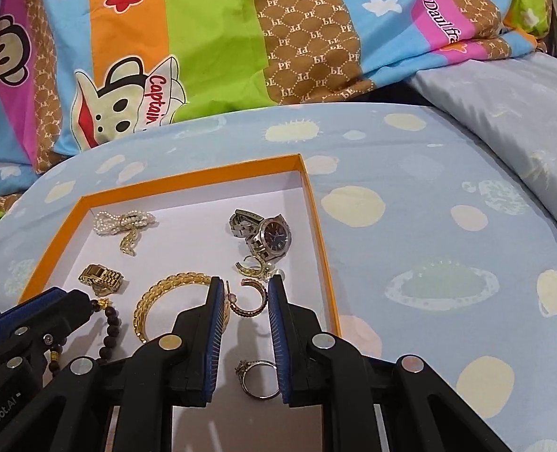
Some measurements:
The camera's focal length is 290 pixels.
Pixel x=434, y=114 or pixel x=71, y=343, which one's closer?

Pixel x=71, y=343.

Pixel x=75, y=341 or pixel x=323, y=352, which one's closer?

Pixel x=323, y=352.

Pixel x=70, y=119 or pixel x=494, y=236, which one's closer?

Pixel x=494, y=236.

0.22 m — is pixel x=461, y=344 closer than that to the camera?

Yes.

